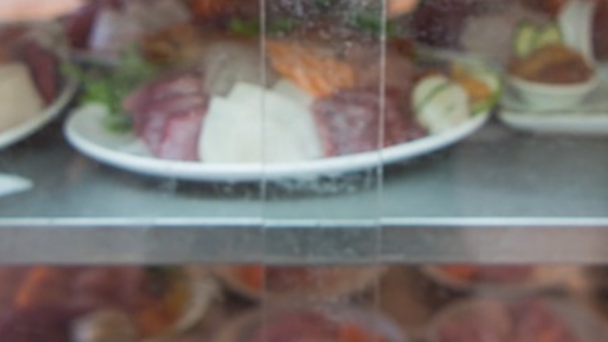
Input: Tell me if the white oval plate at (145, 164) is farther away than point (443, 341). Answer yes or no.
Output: No
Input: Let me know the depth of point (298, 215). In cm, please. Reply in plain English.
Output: Looking through the camera, point (298, 215) is about 84.8 cm away.
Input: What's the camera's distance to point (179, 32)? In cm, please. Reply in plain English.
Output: Point (179, 32) is at a depth of 97.7 cm.
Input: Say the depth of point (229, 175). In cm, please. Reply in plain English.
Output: The distance from the camera to point (229, 175) is 89.0 cm.
